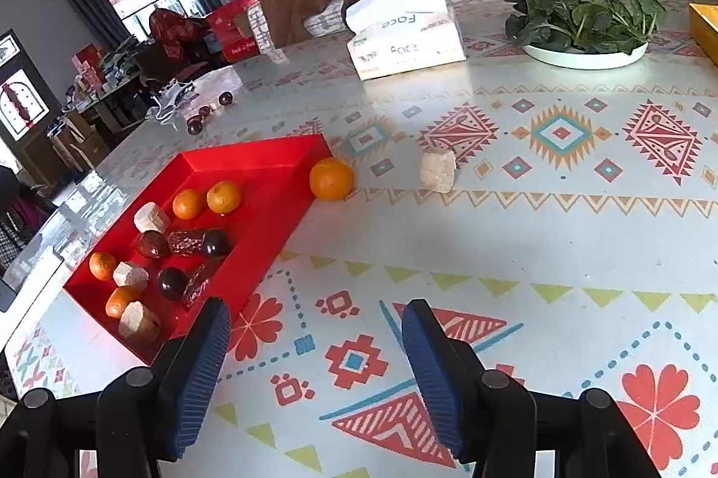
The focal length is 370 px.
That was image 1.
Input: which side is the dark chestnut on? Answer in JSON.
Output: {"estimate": "left"}
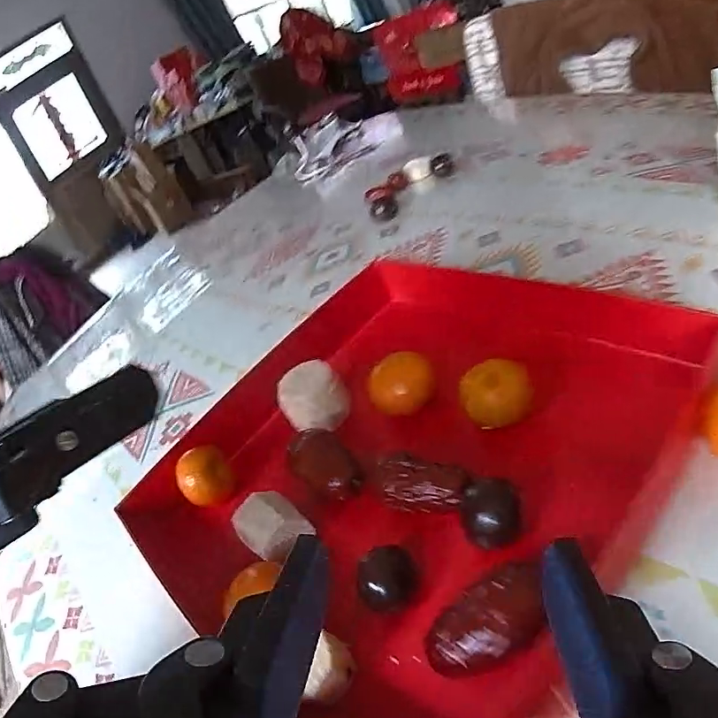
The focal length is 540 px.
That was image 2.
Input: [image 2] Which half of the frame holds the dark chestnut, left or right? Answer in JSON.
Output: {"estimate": "right"}
